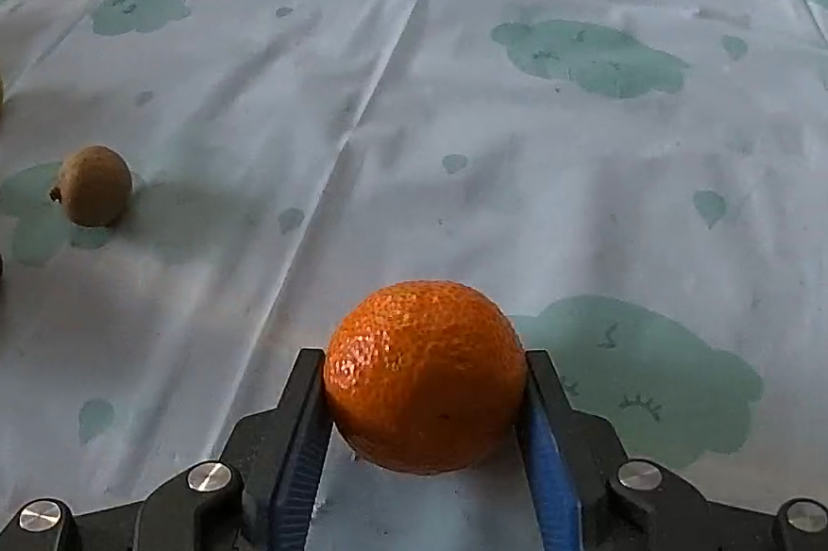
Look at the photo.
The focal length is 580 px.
Would it be incorrect to say the brown kiwi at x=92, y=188 sits farther from the lens than the orange at x=423, y=375?
=> No.
Assuming identical actual sizes, which would cover more pixels: the brown kiwi or the orange at x=423, y=375?
=> The orange.
Looking from the camera, on which side of the brown kiwi would you find the orange at x=423, y=375, left or right?
=> Right.
If the camera pans left, will the brown kiwi drift toward the middle of the frame?
=> Yes.
